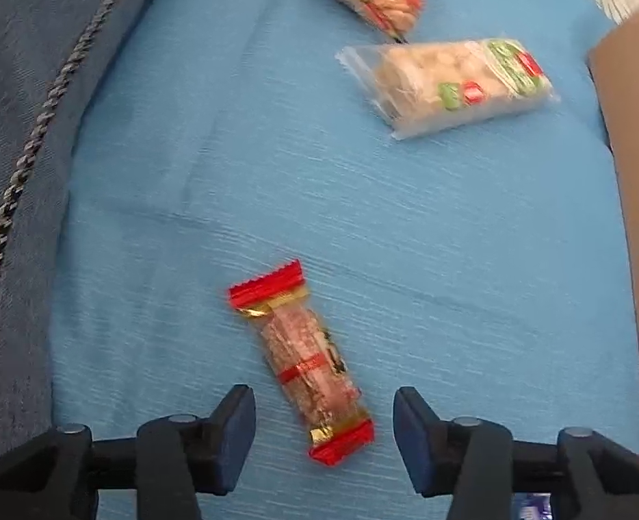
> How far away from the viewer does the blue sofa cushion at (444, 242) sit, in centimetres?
22.3 cm
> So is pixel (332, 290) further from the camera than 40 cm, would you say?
no
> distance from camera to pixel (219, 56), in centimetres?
23.3 cm
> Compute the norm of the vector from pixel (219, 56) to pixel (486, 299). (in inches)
6.7 in
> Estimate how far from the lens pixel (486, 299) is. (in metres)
0.218 m
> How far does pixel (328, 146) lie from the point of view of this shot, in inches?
8.9 in
